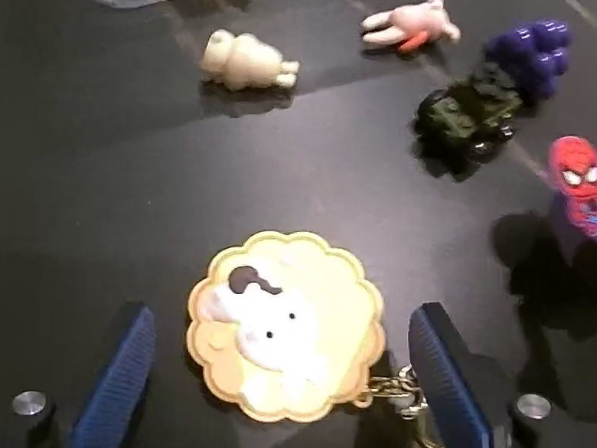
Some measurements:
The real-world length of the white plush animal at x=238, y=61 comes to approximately 4 centimetres.
